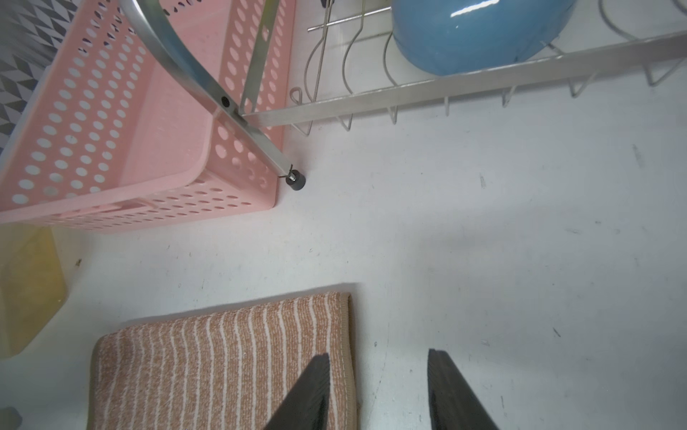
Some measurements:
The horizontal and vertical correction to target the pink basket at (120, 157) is 295 mm left and 19 mm up.
